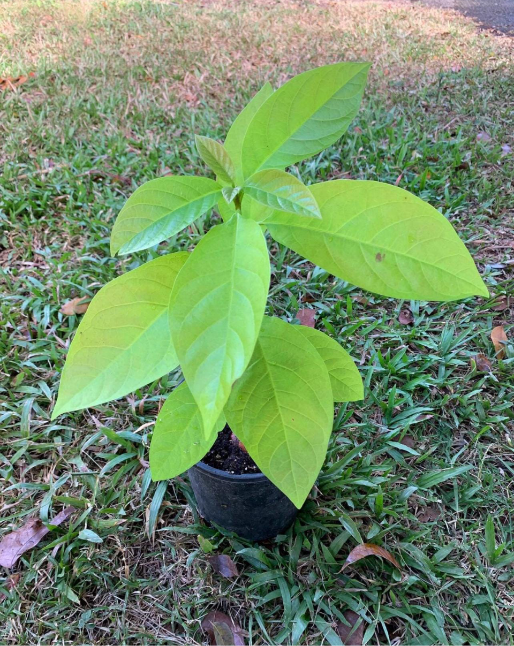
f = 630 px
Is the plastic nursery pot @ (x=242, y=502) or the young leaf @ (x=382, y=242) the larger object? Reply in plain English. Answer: The bigger one is the young leaf.
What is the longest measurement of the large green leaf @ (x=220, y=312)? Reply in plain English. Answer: Maybe 18.2 cm.
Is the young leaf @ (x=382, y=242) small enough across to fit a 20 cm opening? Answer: yes
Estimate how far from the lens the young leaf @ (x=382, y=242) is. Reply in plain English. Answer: 54.8 cm, roughly.
